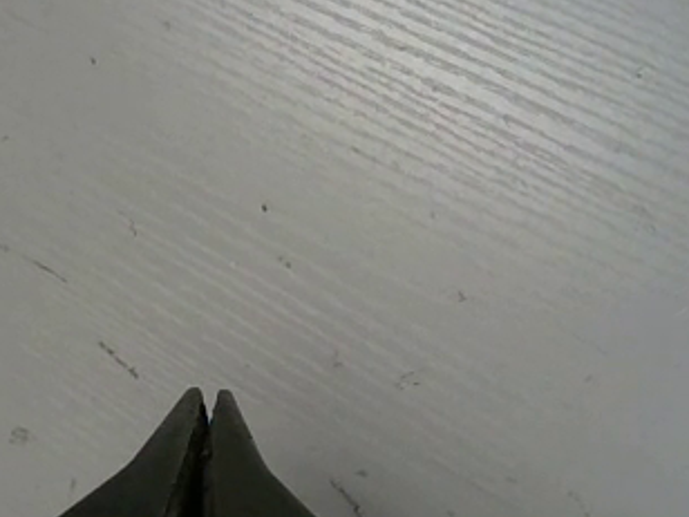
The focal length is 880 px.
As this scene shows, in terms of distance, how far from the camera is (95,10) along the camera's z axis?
0.257 m

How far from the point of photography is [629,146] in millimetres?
244

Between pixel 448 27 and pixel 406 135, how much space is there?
0.102 ft

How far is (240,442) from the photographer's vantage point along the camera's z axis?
118 millimetres

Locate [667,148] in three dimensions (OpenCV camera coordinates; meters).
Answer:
(0.084, -0.028, 0.243)

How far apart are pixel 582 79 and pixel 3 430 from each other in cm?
19.7

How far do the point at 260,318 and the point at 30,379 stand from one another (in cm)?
7.5

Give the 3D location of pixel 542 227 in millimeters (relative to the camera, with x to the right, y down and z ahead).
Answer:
(53, -8, 245)

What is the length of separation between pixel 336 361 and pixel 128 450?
2.71 inches

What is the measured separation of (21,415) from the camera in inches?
10.19

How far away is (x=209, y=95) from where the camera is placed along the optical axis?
0.254m

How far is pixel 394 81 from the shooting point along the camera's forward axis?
0.249 meters

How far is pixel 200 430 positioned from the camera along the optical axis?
0.122 meters

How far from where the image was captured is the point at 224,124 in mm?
253

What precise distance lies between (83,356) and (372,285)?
0.089m

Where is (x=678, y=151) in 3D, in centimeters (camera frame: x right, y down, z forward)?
(8.7, -2.8, 24.2)

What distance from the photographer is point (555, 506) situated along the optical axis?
0.245m

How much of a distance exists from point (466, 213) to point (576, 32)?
5.5cm
